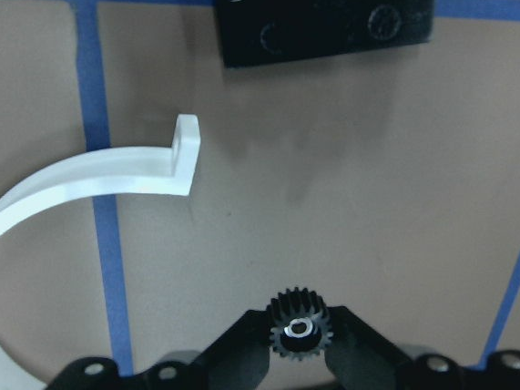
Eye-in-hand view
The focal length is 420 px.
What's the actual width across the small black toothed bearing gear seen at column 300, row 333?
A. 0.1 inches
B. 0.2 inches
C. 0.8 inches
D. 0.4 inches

C

